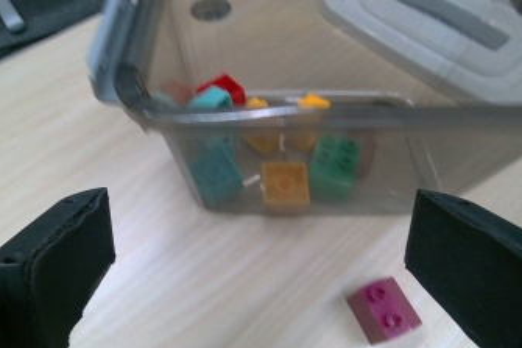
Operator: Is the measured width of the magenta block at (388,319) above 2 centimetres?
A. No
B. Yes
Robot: B. Yes
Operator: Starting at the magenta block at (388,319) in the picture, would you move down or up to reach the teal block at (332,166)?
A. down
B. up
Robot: B. up
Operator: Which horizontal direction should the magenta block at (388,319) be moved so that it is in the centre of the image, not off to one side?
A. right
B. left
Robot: B. left
